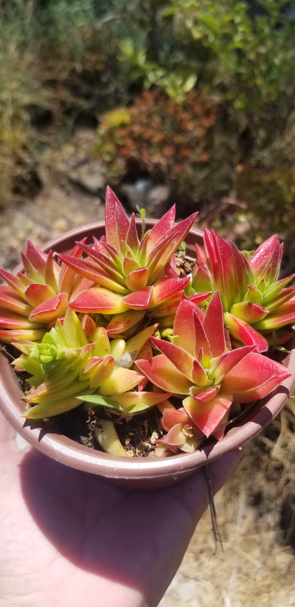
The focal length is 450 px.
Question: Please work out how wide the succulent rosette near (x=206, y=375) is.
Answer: roughly 7.2 centimetres

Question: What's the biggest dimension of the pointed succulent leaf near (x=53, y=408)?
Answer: Best guess, 3.5 centimetres.

